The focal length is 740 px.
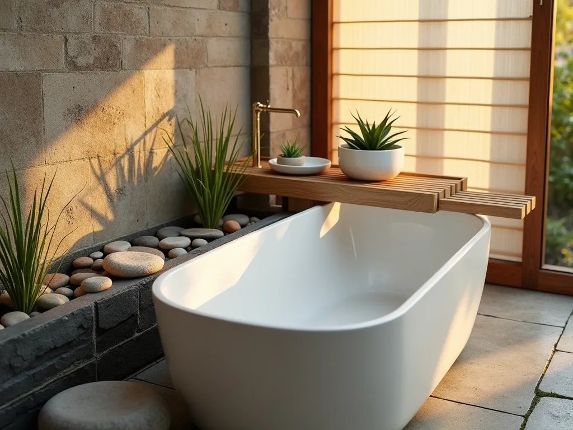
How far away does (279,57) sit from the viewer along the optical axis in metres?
4.25

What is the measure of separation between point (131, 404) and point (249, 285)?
2.91 feet

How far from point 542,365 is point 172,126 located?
6.85 ft

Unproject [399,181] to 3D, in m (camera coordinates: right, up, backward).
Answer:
(0.57, 0.17, -3.72)

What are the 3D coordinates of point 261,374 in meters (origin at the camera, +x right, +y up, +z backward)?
(-0.08, -0.47, -2.19)

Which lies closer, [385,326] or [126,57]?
[385,326]

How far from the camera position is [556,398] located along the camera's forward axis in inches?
113

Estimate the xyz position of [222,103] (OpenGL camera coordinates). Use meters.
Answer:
(-0.35, 0.61, -4.06)

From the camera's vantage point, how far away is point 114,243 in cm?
335

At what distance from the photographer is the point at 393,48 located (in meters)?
4.30

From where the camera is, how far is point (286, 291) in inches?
133

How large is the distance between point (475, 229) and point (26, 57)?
6.89 ft

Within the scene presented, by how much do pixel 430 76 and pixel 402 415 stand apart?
2359 millimetres

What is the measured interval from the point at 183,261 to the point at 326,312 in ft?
2.64

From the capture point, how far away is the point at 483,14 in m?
4.03

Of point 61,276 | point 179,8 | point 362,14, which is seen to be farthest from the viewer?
point 362,14

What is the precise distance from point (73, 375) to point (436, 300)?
1.33 m

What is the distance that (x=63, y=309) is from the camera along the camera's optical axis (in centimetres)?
261

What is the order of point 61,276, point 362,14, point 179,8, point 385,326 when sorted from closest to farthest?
point 385,326, point 61,276, point 179,8, point 362,14

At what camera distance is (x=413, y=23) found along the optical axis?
4.22 m

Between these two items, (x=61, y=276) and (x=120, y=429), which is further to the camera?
(x=61, y=276)

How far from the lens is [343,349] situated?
7.00 ft
